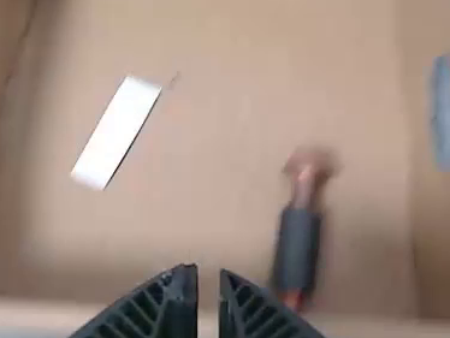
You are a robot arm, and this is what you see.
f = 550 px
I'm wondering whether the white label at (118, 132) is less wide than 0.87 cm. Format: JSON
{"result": false}
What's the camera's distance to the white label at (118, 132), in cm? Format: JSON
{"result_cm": 24.3}
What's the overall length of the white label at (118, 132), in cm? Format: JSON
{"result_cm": 5.5}
